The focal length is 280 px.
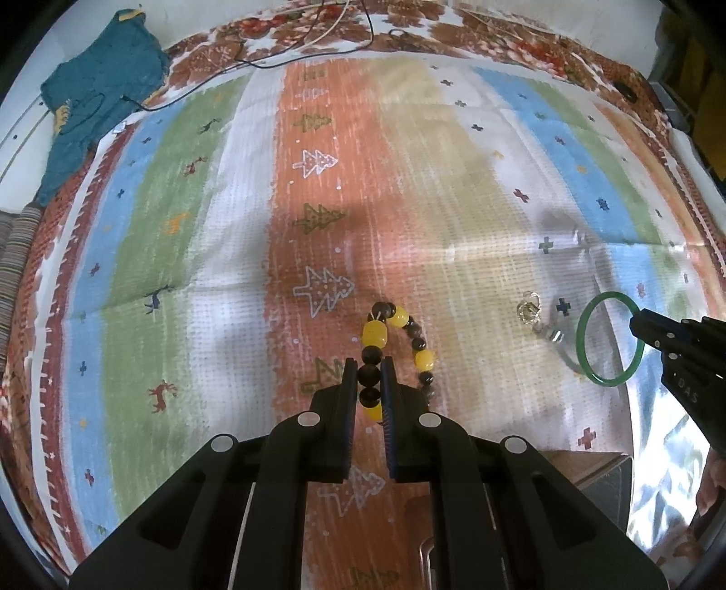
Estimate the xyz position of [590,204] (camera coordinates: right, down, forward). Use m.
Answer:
(0.255, -0.108, 0.230)

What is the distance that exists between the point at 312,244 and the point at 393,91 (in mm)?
250

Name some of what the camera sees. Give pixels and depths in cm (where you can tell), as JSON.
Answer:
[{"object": "striped cloth", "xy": [190, 217], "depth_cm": 21.6}, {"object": "bead bracelet", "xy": [396, 349]}]

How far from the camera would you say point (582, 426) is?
15.6cm

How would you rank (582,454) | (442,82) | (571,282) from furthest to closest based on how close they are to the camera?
1. (442,82)
2. (571,282)
3. (582,454)

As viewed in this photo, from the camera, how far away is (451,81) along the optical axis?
30.5 cm

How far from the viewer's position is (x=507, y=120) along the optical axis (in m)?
0.28

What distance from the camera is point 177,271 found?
0.19 m

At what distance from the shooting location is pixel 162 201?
225mm

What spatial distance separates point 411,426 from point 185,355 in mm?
174

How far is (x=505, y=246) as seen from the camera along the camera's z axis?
0.20 meters

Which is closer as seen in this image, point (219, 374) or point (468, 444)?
point (468, 444)

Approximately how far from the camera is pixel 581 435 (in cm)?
15.3

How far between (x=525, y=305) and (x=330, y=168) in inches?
8.09

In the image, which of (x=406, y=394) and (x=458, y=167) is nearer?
(x=406, y=394)

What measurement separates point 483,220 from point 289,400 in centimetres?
20.1

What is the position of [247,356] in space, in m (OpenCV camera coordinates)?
(-0.081, 0.038, 0.173)

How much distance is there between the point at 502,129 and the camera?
267mm
